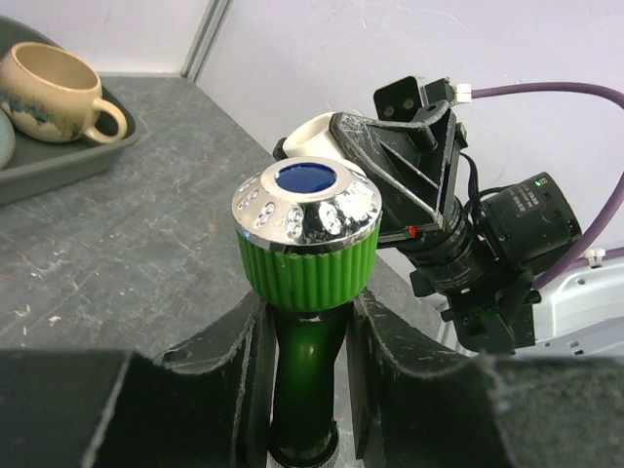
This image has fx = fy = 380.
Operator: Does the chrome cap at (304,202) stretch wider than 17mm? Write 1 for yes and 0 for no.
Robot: 1
